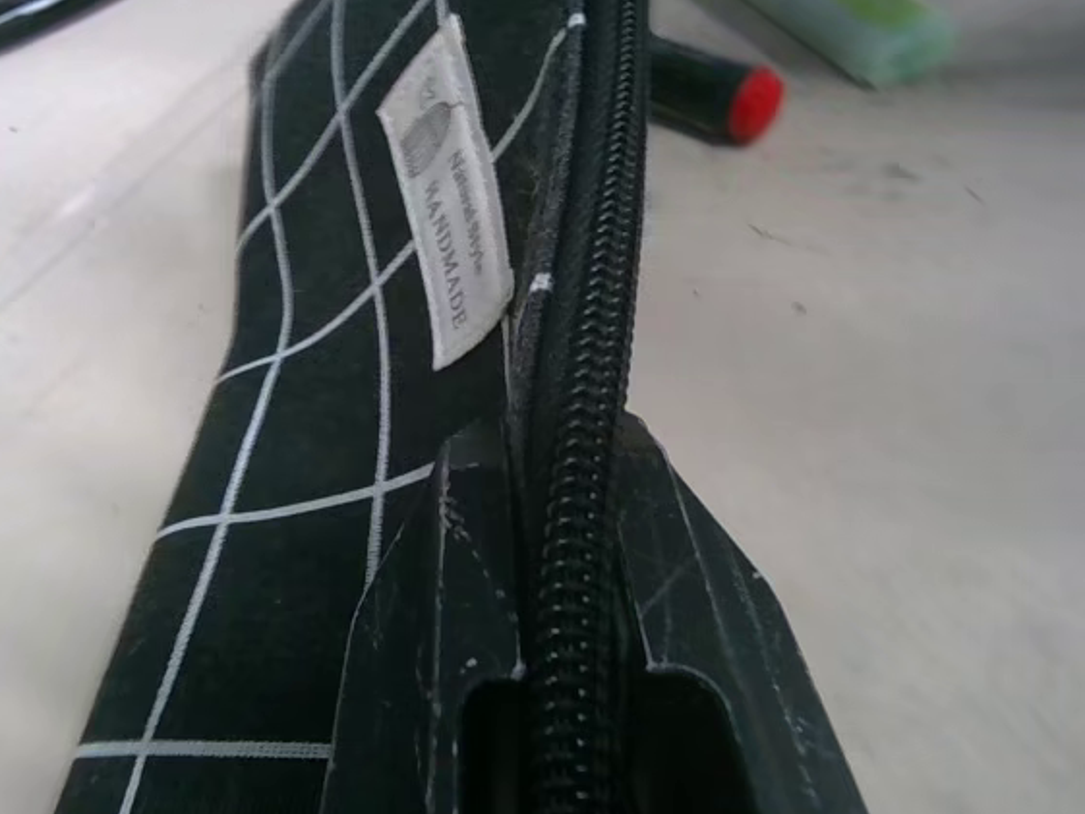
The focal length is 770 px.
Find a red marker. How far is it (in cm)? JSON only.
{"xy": [718, 95], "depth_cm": 19.1}
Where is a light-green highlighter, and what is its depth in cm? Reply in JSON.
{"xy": [834, 4], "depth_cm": 21.0}
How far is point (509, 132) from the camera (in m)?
0.112
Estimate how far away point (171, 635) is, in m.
0.128
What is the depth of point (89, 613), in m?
0.139
